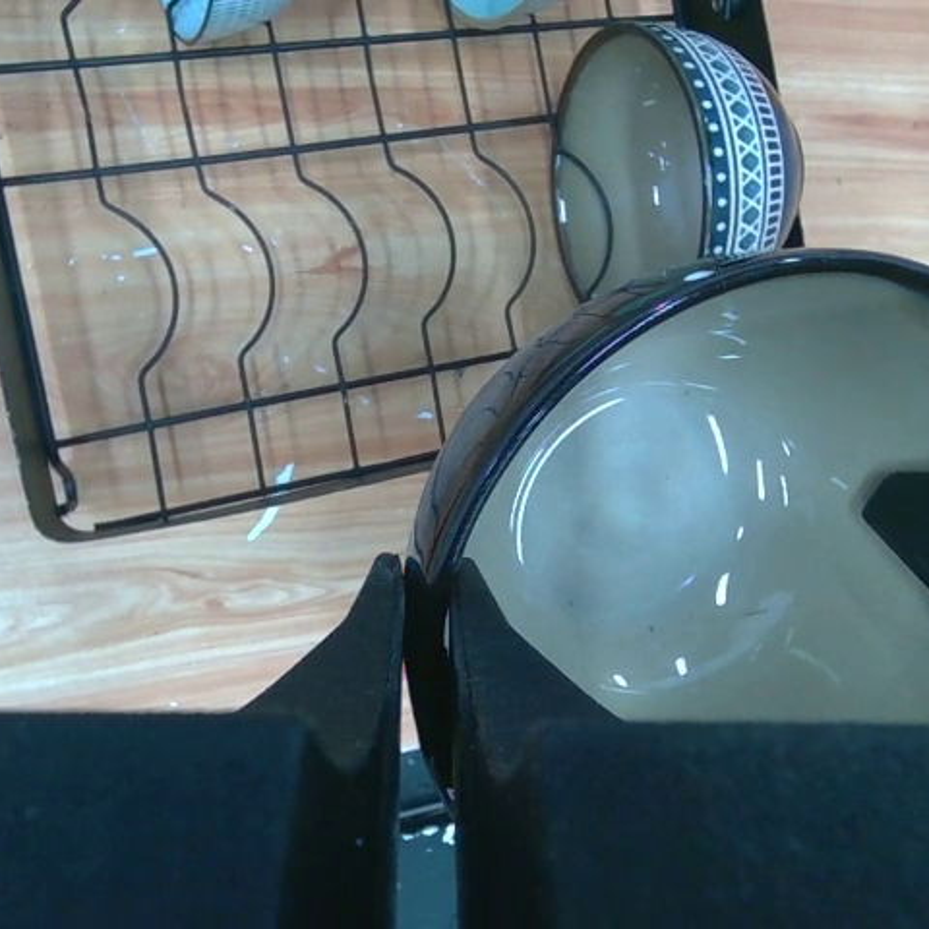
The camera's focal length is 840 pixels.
Along the approach axis only, how far from the fingertips to the dish rack at pixel [256, 202], in centimetres? I'd say 20.8 cm.
Say whether the dish rack at pixel [256, 202] is left of the gripper. yes
